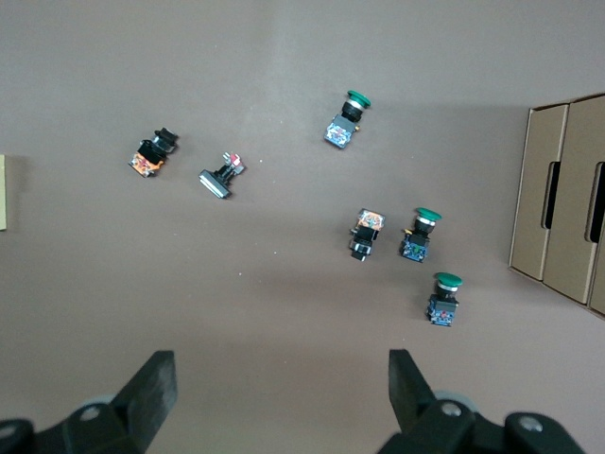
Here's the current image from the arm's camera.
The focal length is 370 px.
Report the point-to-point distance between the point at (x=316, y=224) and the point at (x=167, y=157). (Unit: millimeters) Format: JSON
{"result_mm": 253}

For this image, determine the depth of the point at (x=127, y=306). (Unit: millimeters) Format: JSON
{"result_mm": 611}

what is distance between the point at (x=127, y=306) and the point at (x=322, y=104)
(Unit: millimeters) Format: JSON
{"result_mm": 459}

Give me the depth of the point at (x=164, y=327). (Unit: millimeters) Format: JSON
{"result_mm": 615}

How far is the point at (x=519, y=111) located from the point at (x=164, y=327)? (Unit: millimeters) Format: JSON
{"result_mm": 658}

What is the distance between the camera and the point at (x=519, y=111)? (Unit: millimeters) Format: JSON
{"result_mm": 539}

